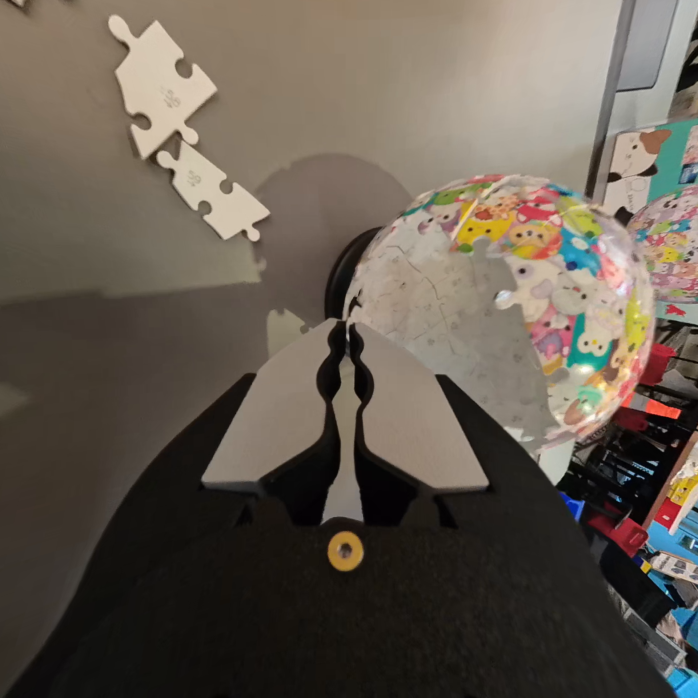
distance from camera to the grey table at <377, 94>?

The camera is 0.154 m from the grey table at <377, 94>.

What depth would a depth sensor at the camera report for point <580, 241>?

Its depth is about 0.089 m.

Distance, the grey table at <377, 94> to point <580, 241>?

Looks like 0.132 m.

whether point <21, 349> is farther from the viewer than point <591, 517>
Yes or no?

no

